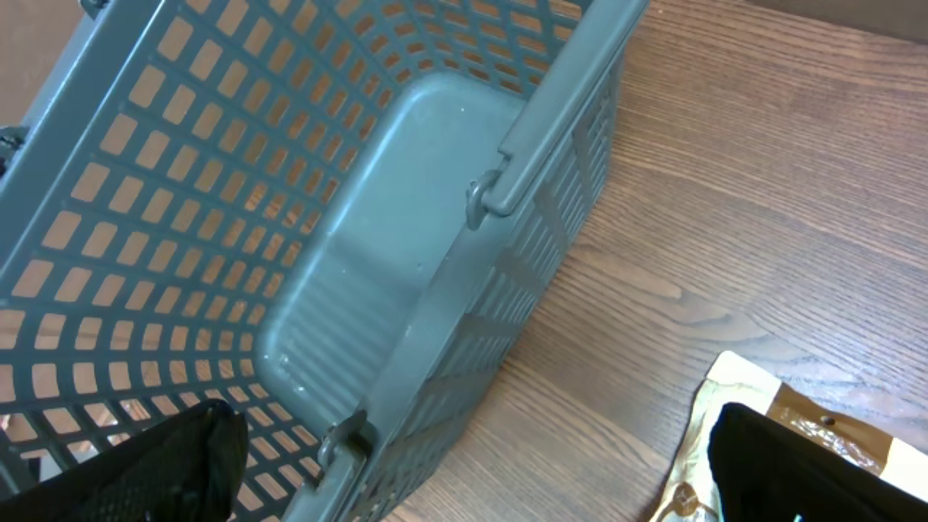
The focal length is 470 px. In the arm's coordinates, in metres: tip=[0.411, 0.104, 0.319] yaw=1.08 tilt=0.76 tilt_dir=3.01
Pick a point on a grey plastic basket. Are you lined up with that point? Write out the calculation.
Grey plastic basket: pixel (437, 292)
Where the gripper would land, going straight down: (584, 390)
Offset right in the image ~ -0.025 m
Offset up in the image ~ 0.038 m
Image right, in the arm's axes = (cos(yaw), sin(yaw)) = (cos(1.08), sin(1.08)) = (0.471, 0.882)
Image up, in the arm's axes = (-sin(yaw), cos(yaw)) = (-0.882, 0.471)
Move = offset right * image right + offset up * image up = -0.025 * (0.471, 0.882) + 0.038 * (-0.882, 0.471) = (-0.045, -0.004) m
Target = tip + move = (0.411, 0.104) + (-0.045, -0.004) = (0.366, 0.100) m
Length of the move = sqrt((-0.045)**2 + (-0.004)**2) = 0.045 m
Lined up (within 0.02 m)? 0.045 >= 0.02, so no
